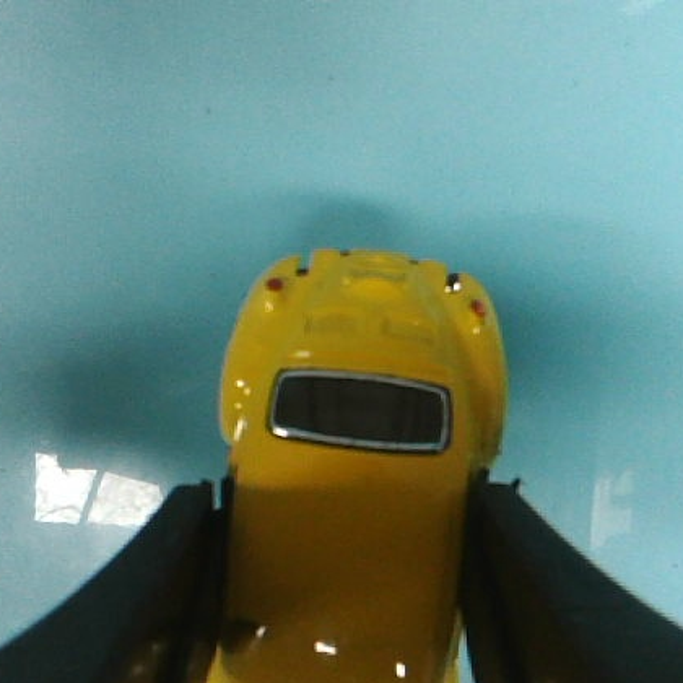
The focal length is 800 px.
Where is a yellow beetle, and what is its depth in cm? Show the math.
Position in the image: (363, 386)
Edges: (233, 511), (460, 528)
Size in the image = sqrt((460 - 233)^2 + (528 - 511)^2) = 228 px
Physical size: about 3.2 cm
Depth = focal length * physical size / size in the image = 800 * 3.2 / 228 = 11.2 cm
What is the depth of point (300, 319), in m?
0.12
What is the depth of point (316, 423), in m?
0.11
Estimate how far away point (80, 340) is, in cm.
17.4
